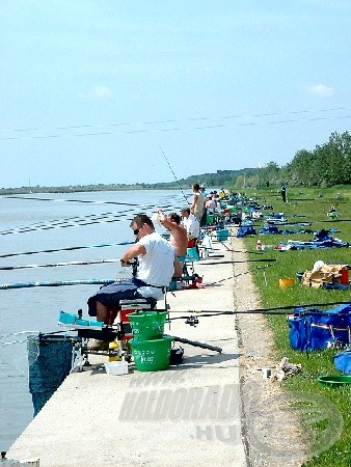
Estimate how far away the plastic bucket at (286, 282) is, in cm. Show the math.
Edge pixels: (278, 284), (294, 281)
Actual size ≈ 24.7 cm
Apparent size = √((294 − 278)² + (284 − 281)²) = 16 px
Focal length ≈ 1000 px
Depth = focal length × actual size ÷ apparent size = 1000 × 24.7 ÷ 16 = 1543.8 cm
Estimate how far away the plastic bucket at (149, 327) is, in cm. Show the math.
Edge pixels: (127, 316), (166, 316)
Actual size ≈ 36.8 cm
Apparent size = 166 − 127 = 39 px
Depth = focal length × actual size ÷ apparent size = 1000 × 36.8 ÷ 39 = 943.6 cm
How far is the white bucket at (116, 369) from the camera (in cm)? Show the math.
Edge pixels: (104, 368), (128, 367)
Actual size ≈ 22.5 cm
Apparent size = √((128 − 104)² + (368 − 367)²) = 24 px
Depth = focal length × actual size ÷ apparent size = 1000 × 22.5 ÷ 24 = 937.5 cm
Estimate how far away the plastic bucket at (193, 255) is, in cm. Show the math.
Edge pixels: (193, 246), (193, 261)
Actual size ≈ 31.6 cm
Apparent size = 261 − 246 = 15 px
Depth = focal length × actual size ÷ apparent size = 1000 × 31.6 ÷ 15 = 2106.7 cm
